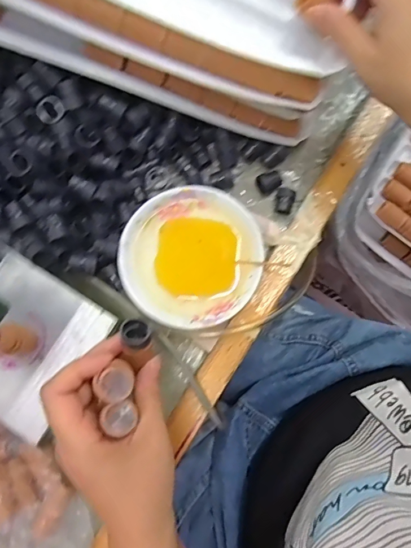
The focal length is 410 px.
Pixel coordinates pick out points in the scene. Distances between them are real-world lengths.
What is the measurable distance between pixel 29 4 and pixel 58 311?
24.3 cm

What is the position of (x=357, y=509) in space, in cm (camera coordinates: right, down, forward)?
(8.9, 13.9, 24.2)

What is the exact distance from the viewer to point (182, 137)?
41.5 centimetres

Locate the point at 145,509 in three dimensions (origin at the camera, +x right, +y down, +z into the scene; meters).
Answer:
(-0.038, 0.149, 0.261)

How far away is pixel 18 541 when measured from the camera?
1.201ft

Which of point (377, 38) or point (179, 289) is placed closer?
point (377, 38)

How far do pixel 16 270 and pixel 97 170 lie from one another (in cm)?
12.0

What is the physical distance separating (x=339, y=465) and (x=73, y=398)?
189 mm

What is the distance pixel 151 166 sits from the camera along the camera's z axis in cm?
41.7

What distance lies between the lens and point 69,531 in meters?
0.342

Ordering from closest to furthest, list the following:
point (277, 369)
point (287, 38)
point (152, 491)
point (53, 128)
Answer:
point (152, 491)
point (287, 38)
point (53, 128)
point (277, 369)

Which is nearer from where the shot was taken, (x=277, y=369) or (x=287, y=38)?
(x=287, y=38)

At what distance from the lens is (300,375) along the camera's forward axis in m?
0.441

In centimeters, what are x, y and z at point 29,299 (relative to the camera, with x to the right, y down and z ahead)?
(-15.7, 2.3, 36.5)

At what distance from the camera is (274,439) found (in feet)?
1.588

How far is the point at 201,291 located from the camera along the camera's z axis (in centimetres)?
39.3

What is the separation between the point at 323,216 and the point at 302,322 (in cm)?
13.7

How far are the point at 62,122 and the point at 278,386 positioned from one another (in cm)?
33.5

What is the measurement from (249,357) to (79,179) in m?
0.264

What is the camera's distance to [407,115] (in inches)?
12.14

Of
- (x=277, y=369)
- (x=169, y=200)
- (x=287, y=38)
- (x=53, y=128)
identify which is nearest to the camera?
(x=287, y=38)

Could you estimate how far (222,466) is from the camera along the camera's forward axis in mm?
425
